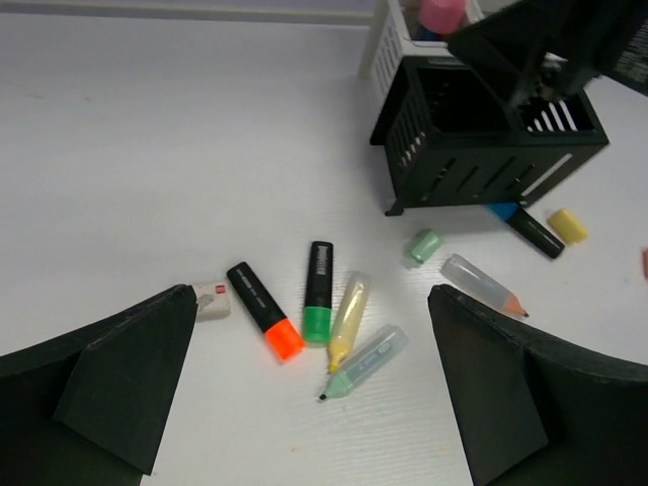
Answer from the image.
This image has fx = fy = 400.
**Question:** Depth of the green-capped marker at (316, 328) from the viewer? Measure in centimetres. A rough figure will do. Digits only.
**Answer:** 37

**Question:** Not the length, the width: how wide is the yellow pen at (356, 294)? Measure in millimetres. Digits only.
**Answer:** 24

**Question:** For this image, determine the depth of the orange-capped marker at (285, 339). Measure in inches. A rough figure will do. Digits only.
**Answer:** 14

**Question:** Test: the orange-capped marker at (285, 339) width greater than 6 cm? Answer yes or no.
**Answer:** No.

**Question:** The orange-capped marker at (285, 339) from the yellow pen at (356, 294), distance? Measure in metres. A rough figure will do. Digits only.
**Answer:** 0.08

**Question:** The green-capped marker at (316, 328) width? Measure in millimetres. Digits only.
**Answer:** 25

